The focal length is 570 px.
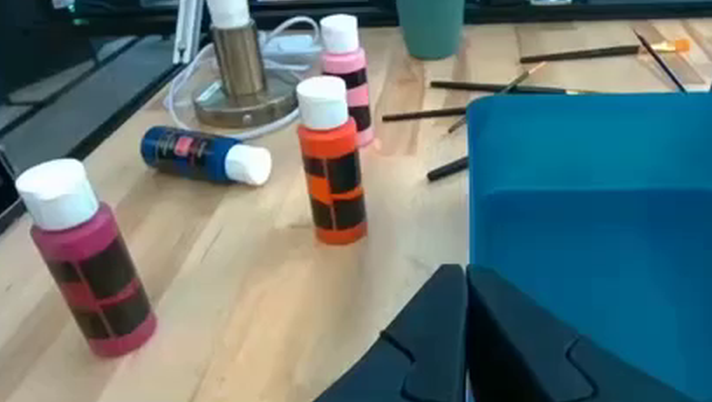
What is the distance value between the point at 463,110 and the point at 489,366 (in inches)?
16.85

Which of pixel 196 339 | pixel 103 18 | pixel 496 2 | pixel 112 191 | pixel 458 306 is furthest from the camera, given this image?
pixel 103 18

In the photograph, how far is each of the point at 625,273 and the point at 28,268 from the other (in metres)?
0.350

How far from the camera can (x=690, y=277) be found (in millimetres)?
292

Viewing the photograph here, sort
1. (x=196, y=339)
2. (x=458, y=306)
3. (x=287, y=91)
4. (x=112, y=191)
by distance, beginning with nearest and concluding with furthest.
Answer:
(x=458, y=306)
(x=196, y=339)
(x=112, y=191)
(x=287, y=91)

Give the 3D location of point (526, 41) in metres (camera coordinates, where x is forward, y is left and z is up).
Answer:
(0.629, -0.195, 0.183)

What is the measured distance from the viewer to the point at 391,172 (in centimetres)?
42.0

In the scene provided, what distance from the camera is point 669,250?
31.2 centimetres

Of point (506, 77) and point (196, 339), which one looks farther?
point (506, 77)

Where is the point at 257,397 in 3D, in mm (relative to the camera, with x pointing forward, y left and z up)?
(261, 43, -87)

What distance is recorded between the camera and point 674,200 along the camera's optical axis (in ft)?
1.146

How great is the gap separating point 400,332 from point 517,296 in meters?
0.024

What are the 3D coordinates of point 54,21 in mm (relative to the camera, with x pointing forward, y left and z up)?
(810, 402, 242)

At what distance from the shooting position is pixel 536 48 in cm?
60.8

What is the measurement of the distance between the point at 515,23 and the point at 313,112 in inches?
18.63

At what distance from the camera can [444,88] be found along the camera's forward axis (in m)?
0.540

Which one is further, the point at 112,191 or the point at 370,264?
the point at 112,191

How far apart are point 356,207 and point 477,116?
95 mm

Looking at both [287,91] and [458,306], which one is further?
[287,91]

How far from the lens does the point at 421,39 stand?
59.8cm

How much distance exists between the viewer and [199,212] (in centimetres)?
39.9

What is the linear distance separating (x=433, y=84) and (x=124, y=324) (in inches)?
14.32

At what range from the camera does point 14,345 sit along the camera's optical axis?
1.006 ft
